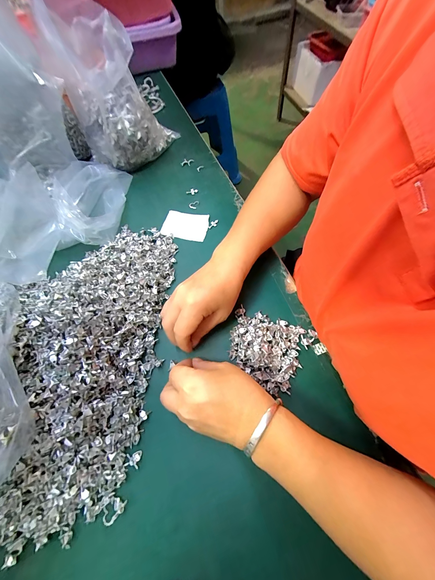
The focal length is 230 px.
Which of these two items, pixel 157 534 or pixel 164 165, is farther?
pixel 164 165

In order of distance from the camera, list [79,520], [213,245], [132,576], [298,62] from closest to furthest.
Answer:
[132,576]
[79,520]
[213,245]
[298,62]

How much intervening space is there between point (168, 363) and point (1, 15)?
47.2cm

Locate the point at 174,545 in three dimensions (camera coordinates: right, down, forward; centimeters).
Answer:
(-4.1, 24.4, 22.7)

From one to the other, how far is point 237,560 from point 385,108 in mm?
394

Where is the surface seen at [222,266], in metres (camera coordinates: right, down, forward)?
(0.006, -0.028, 0.272)

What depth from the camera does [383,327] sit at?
0.17 metres

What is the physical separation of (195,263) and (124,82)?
1.003 feet

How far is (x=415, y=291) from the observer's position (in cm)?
15.6

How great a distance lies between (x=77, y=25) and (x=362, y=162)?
456mm

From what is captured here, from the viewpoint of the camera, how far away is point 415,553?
15.0 cm

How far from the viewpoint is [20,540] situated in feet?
0.78

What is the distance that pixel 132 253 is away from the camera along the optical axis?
1.106 ft

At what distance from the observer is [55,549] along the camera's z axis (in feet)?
0.77

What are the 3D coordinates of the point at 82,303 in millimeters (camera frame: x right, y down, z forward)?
(-163, 15, 279)

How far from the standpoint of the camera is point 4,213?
1.173 ft

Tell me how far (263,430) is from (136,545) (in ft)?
0.58

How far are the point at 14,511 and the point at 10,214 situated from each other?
15.14 inches

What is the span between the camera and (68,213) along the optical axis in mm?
327

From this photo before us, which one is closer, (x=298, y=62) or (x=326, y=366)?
(x=326, y=366)

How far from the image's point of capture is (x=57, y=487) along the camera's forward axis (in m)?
0.23

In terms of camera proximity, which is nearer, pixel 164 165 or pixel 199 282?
pixel 199 282

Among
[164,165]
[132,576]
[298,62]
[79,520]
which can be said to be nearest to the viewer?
[132,576]
